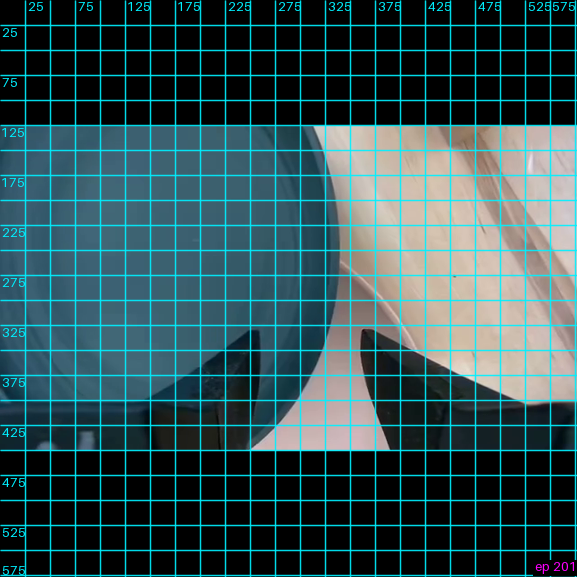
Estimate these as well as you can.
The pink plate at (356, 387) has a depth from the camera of 155 millimetres.
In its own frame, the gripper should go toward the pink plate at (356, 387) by 27 millimetres to the right and 47 millimetres down.
